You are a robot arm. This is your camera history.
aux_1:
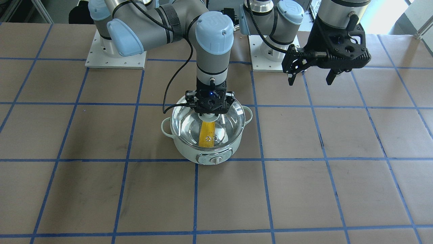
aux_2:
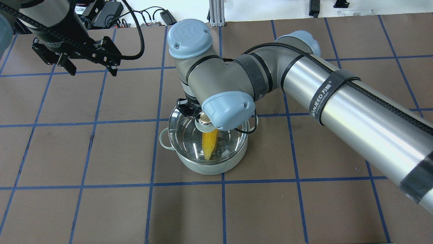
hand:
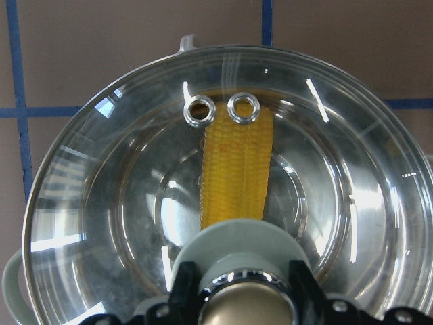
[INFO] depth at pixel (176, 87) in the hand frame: 19 cm
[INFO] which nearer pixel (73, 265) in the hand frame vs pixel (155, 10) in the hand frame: pixel (73, 265) in the hand frame
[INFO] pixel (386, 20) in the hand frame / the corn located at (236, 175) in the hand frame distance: 22 cm
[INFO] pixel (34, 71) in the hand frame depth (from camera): 30 cm
